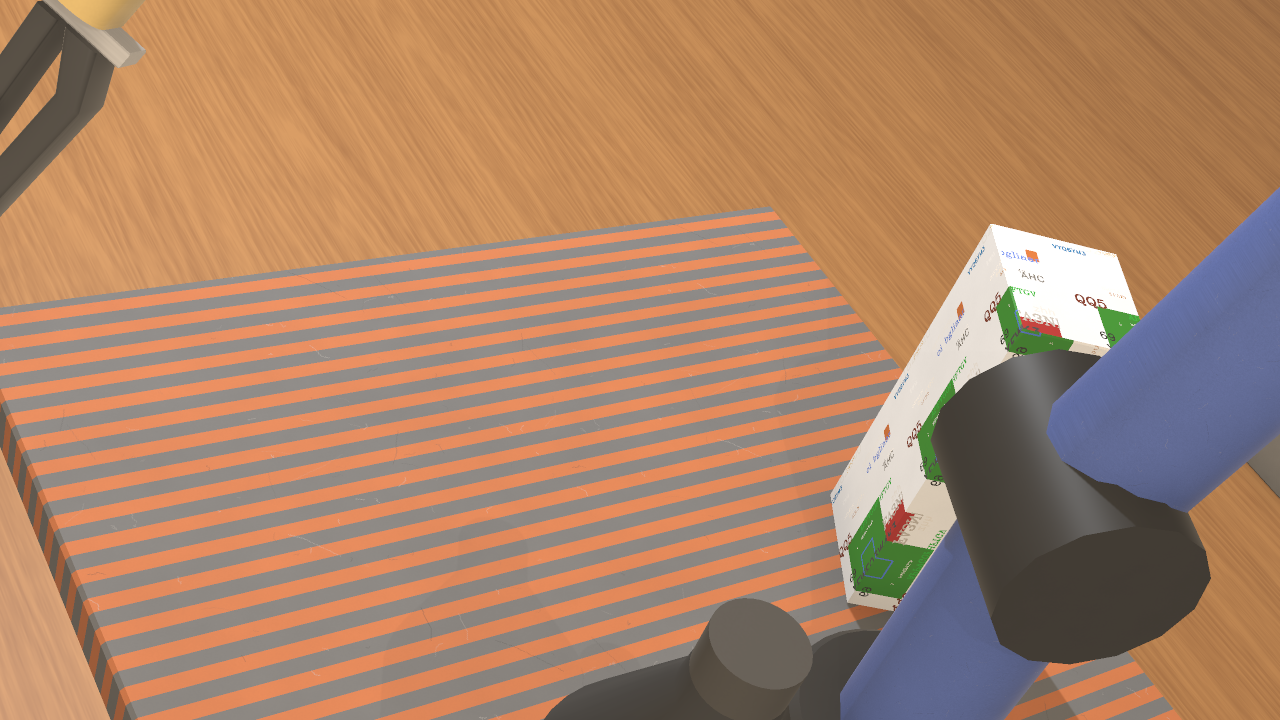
What's the depth of the surface at (x=1241, y=158) in this frame?
=> 119.4 inches
Which one's further back, the surface at (x=743, y=386) or the surface at (x=987, y=660)?
=> The surface at (x=743, y=386)
Of the surface at (x=923, y=543) and the surface at (x=956, y=677), is the latter farther from the camera?
=> No
Depth to the surface at (x=1005, y=684), please.
=> 30.0 inches
Looking at this photo, what's the depth of the surface at (x=863, y=644)?
=> 34.1 inches
